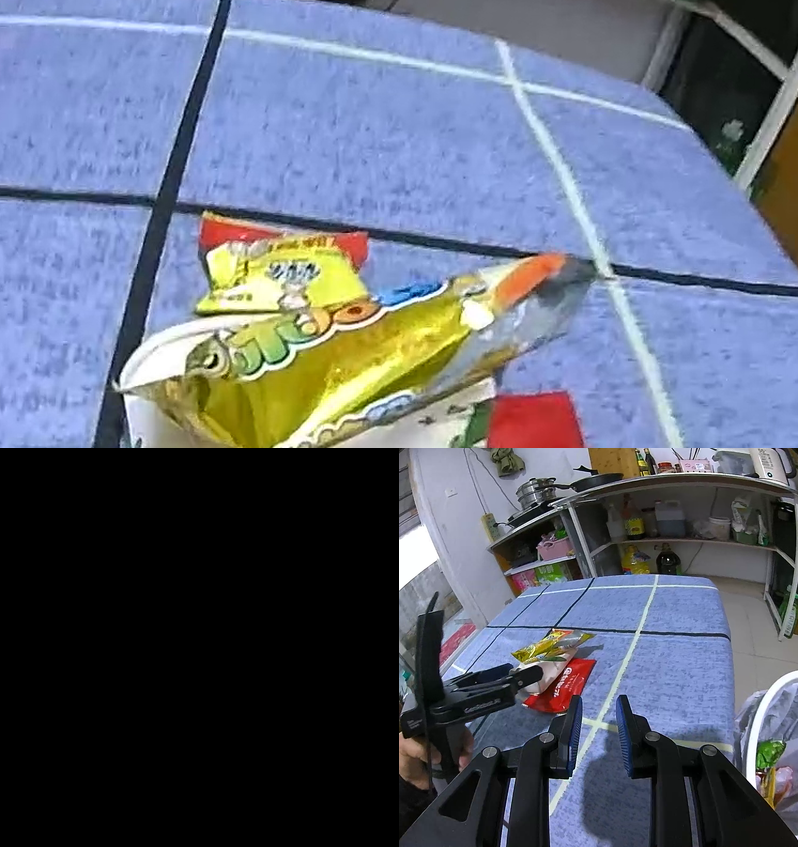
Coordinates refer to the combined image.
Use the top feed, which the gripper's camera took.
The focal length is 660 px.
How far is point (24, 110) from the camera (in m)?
0.24
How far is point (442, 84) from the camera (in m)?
0.33
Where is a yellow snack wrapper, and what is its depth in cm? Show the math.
Pixel: (351, 353)
Endpoints: (348, 302), (392, 419)
Span in pixels = √((392 − 348)² + (419 − 302)²) = 125 px
Physical span ≈ 2.7 cm
Distance from the camera = focal length × physical span / span in pixels = 660 × 2.7 / 125 = 14.3 cm
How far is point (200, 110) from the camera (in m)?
0.27
